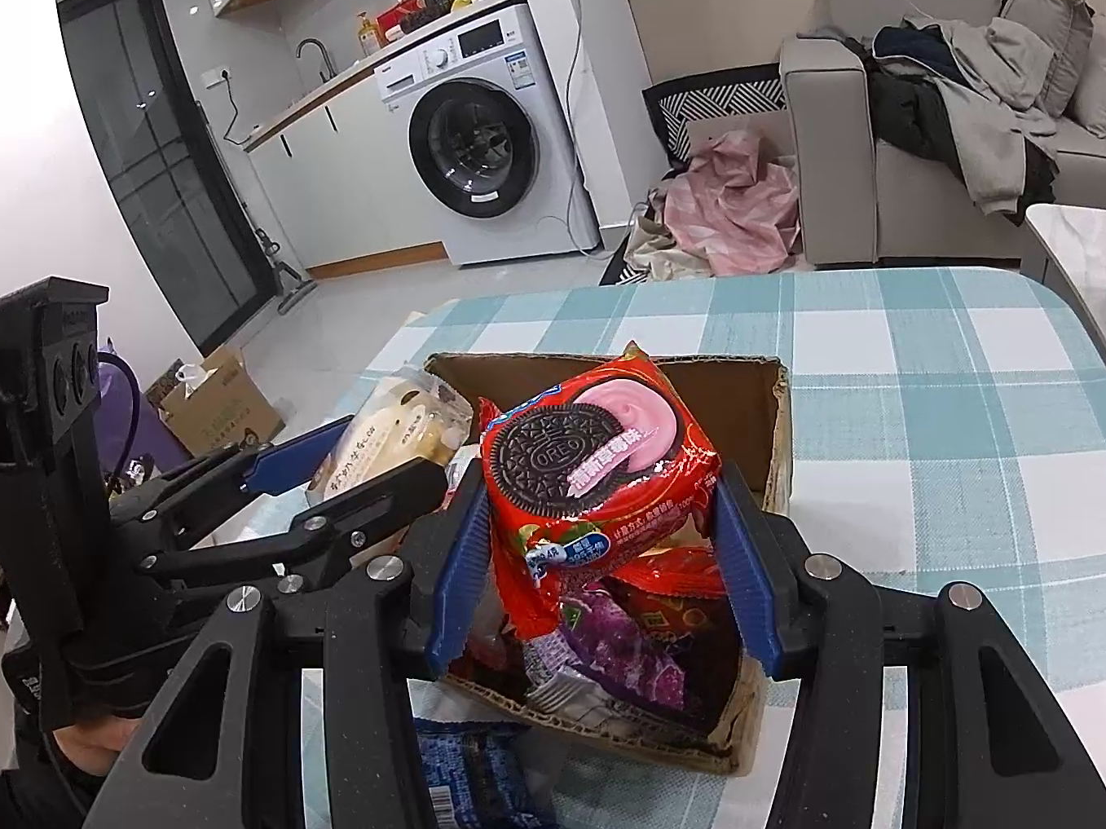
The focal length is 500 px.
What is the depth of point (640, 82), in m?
1.905
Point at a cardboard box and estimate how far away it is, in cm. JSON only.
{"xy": [227, 409], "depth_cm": 133.7}
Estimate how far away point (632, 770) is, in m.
0.186
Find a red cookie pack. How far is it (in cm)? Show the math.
Position in the image: (599, 464)
Endpoints: (493, 526), (709, 442)
Size in pixels = √((709 − 493)² + (526 − 442)²) = 232 px
Actual size ≈ 5.3 cm
Depth = focal length × actual size ÷ size in pixels = 500 × 5.3 ÷ 232 = 11.4 cm
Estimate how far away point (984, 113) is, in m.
0.883
